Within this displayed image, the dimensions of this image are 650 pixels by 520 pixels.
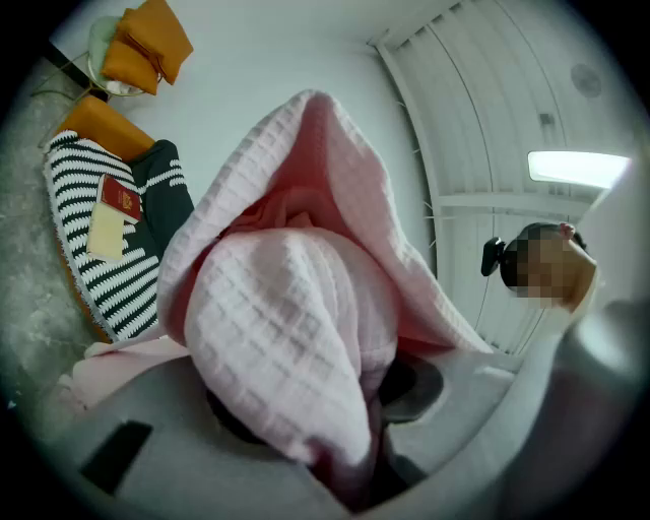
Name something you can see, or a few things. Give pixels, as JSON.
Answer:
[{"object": "cloth", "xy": [295, 305]}]

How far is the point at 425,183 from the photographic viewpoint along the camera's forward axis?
4.915ft

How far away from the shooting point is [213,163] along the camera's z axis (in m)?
0.776

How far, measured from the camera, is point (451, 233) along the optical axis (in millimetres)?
1461

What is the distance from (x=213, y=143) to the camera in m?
0.737

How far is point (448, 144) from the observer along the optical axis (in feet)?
3.660

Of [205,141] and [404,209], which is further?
[404,209]

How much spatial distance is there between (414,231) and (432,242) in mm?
427

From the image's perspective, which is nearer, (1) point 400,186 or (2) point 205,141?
(2) point 205,141

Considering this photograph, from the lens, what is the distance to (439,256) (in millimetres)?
1659

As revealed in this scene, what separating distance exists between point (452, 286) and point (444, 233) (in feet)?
2.634

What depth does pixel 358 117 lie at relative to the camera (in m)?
1.052

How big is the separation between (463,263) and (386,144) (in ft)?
5.309

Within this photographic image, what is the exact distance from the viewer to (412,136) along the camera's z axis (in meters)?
1.308

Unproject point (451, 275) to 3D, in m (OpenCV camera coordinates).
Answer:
(1.654, 0.234, 1.666)

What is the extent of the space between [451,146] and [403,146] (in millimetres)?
519

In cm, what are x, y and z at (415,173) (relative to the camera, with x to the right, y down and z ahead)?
(100.4, -93.5, 142.0)
